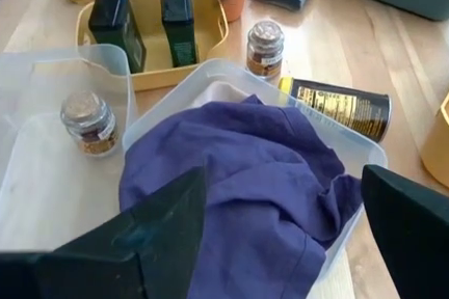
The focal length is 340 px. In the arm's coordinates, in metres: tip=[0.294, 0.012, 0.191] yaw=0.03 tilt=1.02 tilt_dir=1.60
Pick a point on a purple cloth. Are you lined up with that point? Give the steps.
Purple cloth: at (233, 177)
Where the gripper would land if lowered straight down: (265, 276)
Error right in the picture ≈ -0.021 m
Error up in the picture ≈ 0.063 m
Picture right, in the arm's axes = (cos(yaw), sin(yaw)) = (cos(0.03), sin(0.03)) = (1.000, 0.030)
Picture up, in the arm's axes = (-sin(yaw), cos(yaw)) = (-0.030, 1.000)
Move = error right × picture right + error up × picture up = -0.021 × (1.000, 0.030) + 0.063 × (-0.030, 1.000) = (-0.023, 0.062) m
New position = tip + move = (0.294, 0.012) + (-0.023, 0.062) = (0.271, 0.074) m
Length of the move = √((-0.023)² + 0.062²) = 0.066 m
Lined up (within 0.02 m)? 0.066 ≥ 0.02, so no
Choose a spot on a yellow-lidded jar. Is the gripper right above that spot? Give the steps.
Yellow-lidded jar: at (336, 105)
Where the gripper would land if lowered straight down: (265, 276)
Error right in the picture ≈ 0.072 m
Error up in the picture ≈ 0.159 m
Picture right, in the arm's axes = (cos(yaw), sin(yaw)) = (cos(0.03), sin(0.03)) = (1.000, 0.030)
Picture up, in the arm's axes = (-sin(yaw), cos(yaw)) = (-0.030, 1.000)
Move = error right × picture right + error up × picture up = 0.072 × (1.000, 0.030) + 0.159 × (-0.030, 1.000) = (0.067, 0.161) m
New position = tip + move = (0.294, 0.012) + (0.067, 0.161) = (0.361, 0.173) m
Length of the move = √(0.067² + 0.161²) = 0.174 m
Lined up (within 0.02 m)? 0.174 ≥ 0.02, so no
